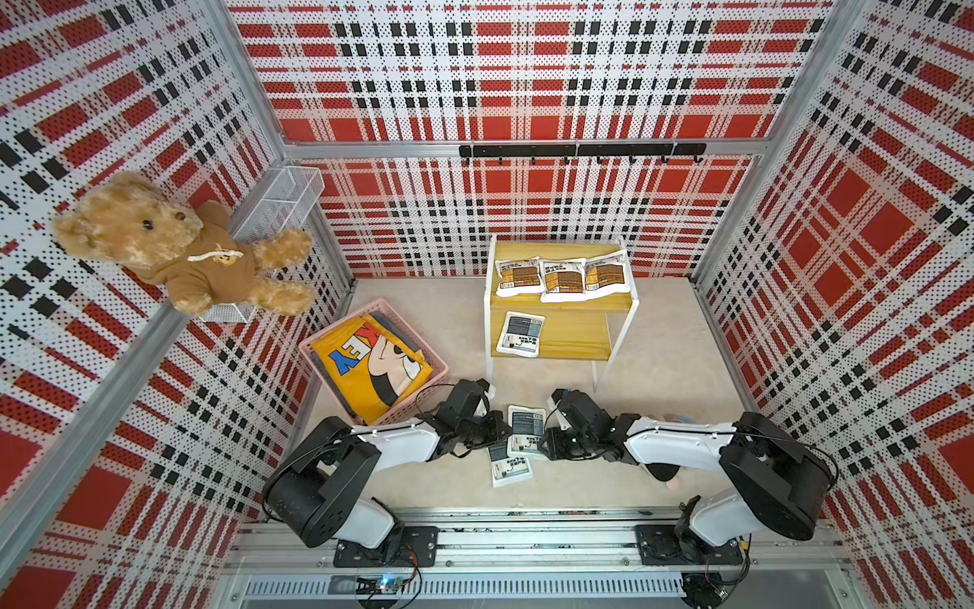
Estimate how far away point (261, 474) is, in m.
0.846
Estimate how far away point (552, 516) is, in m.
0.815
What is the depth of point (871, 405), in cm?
68.9
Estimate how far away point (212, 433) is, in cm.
70.7
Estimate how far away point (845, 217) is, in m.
0.739
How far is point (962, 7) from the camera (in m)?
0.552
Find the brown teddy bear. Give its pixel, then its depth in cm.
(199, 256), 55.5 cm
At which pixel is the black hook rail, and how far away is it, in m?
(696, 150), 0.906 m
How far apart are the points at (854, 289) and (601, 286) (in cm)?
49.0
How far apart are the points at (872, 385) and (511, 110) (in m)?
0.916
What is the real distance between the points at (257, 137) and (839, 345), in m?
1.335
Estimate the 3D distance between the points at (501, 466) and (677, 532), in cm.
36.8
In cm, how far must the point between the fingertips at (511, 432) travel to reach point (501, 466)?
7.8
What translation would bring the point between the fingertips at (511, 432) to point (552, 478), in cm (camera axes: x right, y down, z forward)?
9.4, 9.0, -4.4
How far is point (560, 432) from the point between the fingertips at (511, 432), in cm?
14.2
